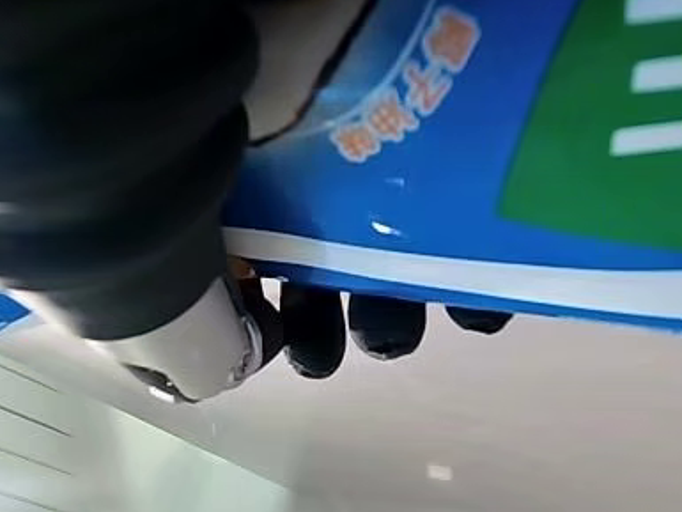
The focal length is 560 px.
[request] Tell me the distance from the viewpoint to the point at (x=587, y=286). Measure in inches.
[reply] Looks like 3.2 inches.
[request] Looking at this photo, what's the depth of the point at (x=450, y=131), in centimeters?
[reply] Depth: 8.1 centimeters.
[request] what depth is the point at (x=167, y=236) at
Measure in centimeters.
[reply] Estimated at 7.1 centimeters.
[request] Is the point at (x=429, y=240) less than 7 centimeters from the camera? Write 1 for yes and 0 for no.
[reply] 0
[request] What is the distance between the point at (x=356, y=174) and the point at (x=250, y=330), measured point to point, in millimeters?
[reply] The distance is about 44 millimeters.
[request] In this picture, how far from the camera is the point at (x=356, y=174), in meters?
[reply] Roughly 0.092 meters from the viewpoint.
